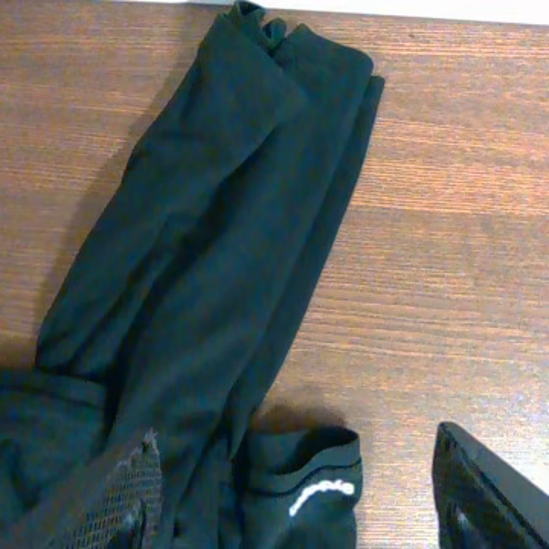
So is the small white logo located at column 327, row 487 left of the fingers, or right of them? Right, that's it.
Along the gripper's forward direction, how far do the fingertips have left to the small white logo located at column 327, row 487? About 6.2 in along the axis.
